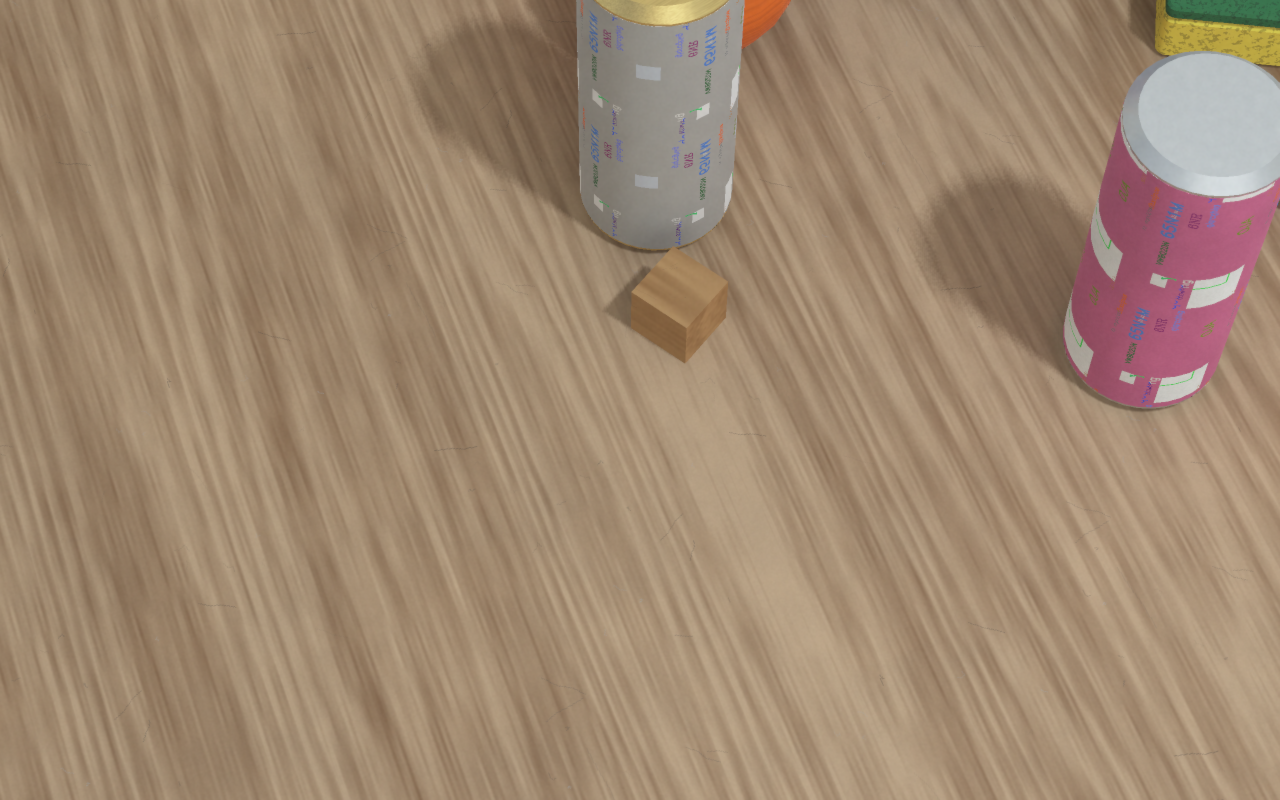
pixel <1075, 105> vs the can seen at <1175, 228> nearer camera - The can seen at <1175, 228>.
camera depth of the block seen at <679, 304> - 90.9 centimetres.
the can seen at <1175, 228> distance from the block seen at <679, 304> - 17.3 centimetres.
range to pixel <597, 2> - 83.7 centimetres.
